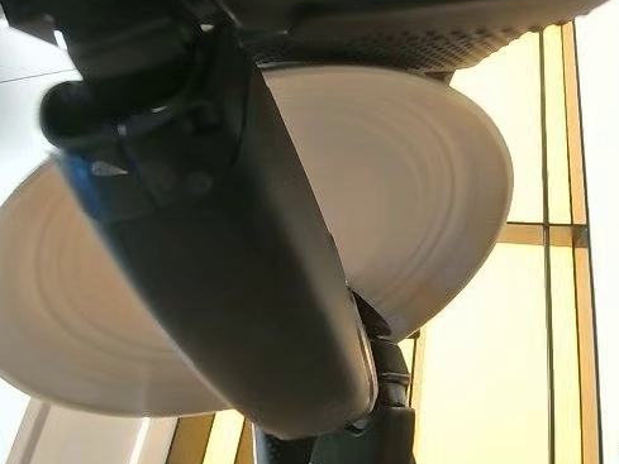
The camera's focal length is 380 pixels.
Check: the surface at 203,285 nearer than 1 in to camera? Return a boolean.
False
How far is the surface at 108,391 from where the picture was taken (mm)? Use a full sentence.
The surface at 108,391 has a depth from the camera of 173 mm.
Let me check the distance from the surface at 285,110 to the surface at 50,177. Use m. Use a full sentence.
As the crow flies, the surface at 285,110 to the surface at 50,177 is 0.070 m.
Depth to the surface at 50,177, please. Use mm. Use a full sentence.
The surface at 50,177 sits 105 mm from the camera.
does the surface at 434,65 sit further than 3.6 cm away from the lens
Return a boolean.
True
